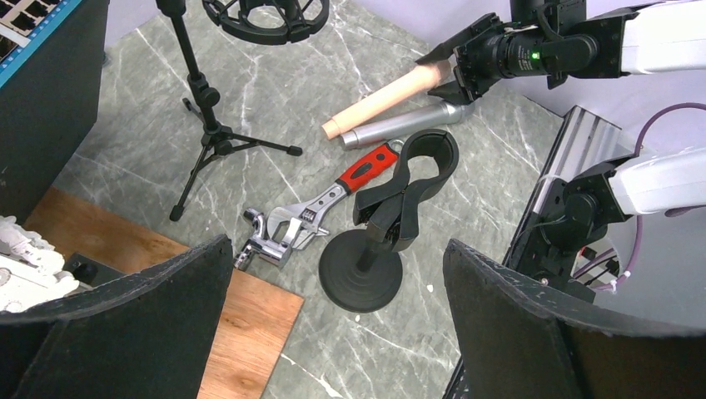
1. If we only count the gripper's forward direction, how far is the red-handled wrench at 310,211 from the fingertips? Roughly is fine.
9 inches more.
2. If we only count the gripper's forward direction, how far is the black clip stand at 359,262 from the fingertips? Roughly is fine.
6 inches more.
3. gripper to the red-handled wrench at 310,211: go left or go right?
The red-handled wrench at 310,211? left.
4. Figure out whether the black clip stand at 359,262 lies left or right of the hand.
Right.
